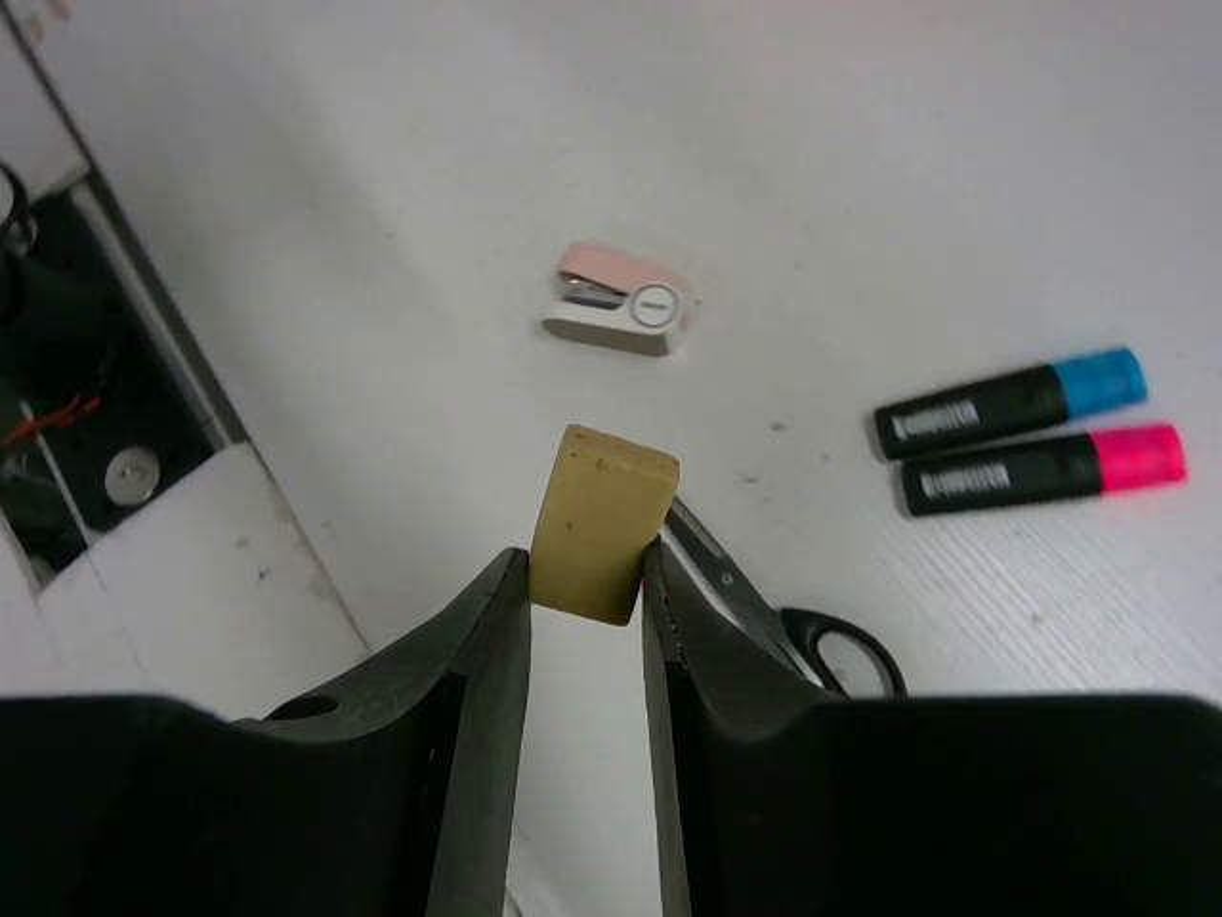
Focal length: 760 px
Ranking the scissors and the small tan block eraser by distance from the camera, which comes out farther? Reply in plain English.
It's the scissors.
I need the width of the small tan block eraser. Reply in plain English.
That'd be about 2.1 cm.
Tell me the actual length of the small tan block eraser. Reply in plain English.
About 3.5 cm, I think.
